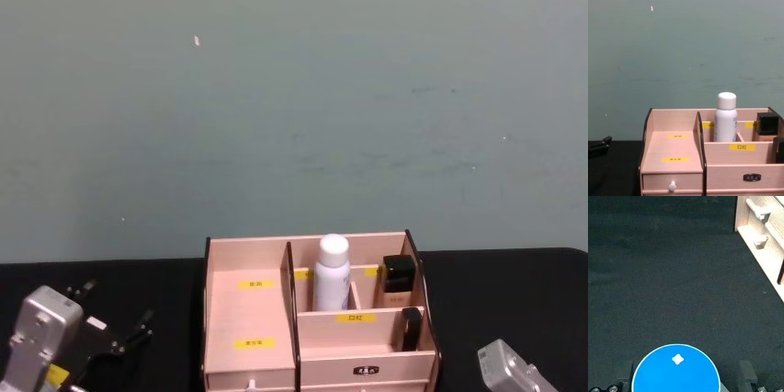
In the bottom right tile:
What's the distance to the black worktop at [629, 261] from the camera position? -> approx. 31.5 centimeters
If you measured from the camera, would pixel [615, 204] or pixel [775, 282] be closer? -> pixel [775, 282]
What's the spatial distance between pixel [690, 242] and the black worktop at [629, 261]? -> approx. 8.3 centimeters
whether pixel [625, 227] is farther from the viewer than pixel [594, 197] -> no
